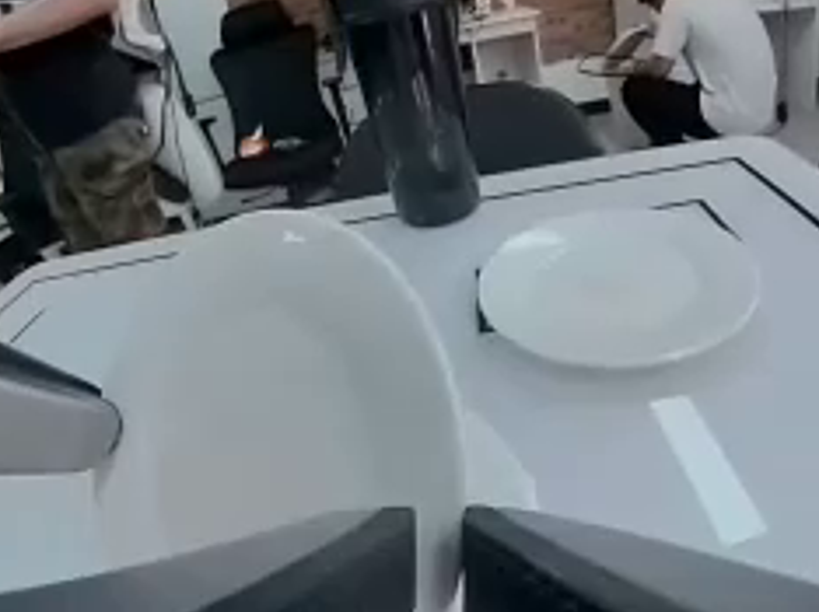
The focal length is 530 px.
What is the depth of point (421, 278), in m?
0.343
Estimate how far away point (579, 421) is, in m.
0.217
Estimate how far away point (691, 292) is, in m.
0.273
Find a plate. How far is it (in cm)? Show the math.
Position in the image: (596, 288)
Edges: (481, 290), (757, 290)
Apparent span = 757 - 481 = 276 px
True span ≈ 15.0 cm
Distance from the camera = focal length * true span / apparent span = 530 * 15.0 / 276 = 28.8 cm
